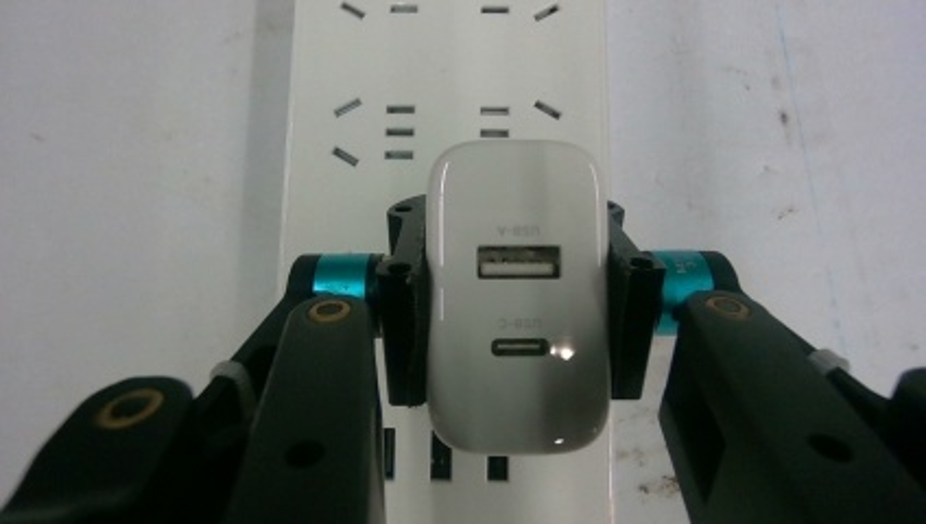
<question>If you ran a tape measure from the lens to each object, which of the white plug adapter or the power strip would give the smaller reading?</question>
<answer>the white plug adapter</answer>
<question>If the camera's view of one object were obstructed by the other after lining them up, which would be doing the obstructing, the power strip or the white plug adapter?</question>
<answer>the white plug adapter</answer>
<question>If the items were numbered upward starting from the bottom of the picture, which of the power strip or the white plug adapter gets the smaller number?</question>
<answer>the white plug adapter</answer>
